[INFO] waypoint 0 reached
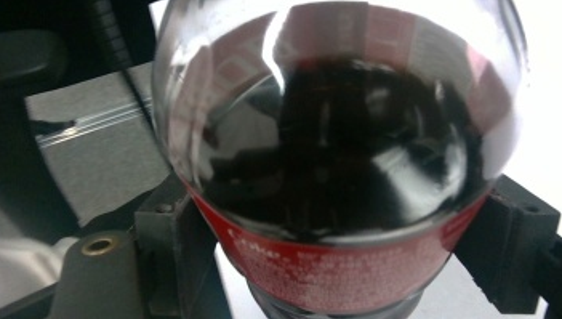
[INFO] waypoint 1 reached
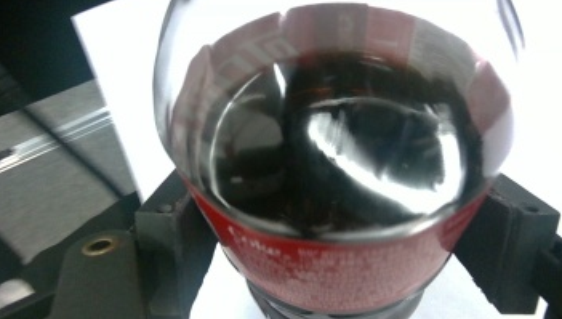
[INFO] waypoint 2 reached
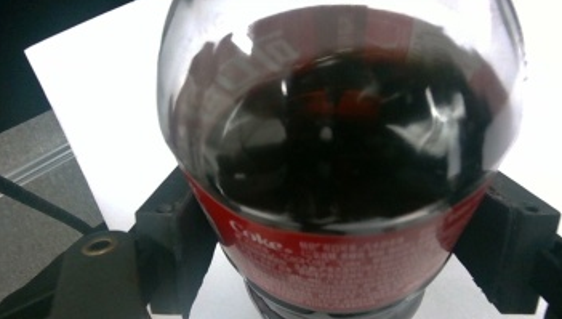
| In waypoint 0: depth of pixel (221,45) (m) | 0.062 |
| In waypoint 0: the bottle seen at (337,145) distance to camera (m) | 0.058 |
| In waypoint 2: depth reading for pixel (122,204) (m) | 0.245 |
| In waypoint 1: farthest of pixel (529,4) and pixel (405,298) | pixel (529,4) |
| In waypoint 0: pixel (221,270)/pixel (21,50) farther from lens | pixel (21,50) |
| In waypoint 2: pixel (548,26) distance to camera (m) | 0.279 |
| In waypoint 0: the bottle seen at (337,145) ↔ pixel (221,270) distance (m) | 0.163 |
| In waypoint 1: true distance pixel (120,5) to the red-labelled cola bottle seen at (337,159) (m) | 0.438 |
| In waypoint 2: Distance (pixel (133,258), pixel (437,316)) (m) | 0.154 |
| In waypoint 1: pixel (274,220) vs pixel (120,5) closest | pixel (274,220) |
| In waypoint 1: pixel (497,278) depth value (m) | 0.077 |
